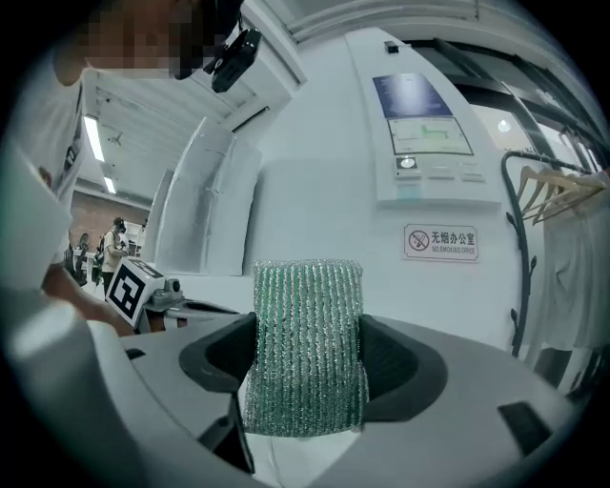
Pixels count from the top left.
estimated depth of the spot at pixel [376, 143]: 45.7 centimetres
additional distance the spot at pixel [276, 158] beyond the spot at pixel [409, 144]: 37.1 centimetres
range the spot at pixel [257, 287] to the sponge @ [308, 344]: 4.9 centimetres
